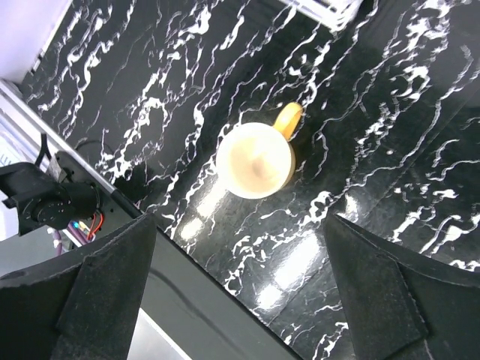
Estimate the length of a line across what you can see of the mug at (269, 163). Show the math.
Actual span ≈ 7.6 cm
Opposite edges: (251, 122), (281, 188)
Apparent span = √((281 − 251)² + (188 − 122)²) = 72 px
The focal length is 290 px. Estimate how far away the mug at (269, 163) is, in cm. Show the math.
Distance = focal length × actual span / apparent span = 290 × 7.6 / 72 = 30.6 cm
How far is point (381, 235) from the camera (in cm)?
37.3
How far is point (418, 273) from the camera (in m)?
0.075
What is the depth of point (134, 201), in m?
0.474
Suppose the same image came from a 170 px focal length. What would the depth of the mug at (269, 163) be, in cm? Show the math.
Distance = focal length × actual span / apparent span = 170 × 7.6 / 72 = 17.9 cm
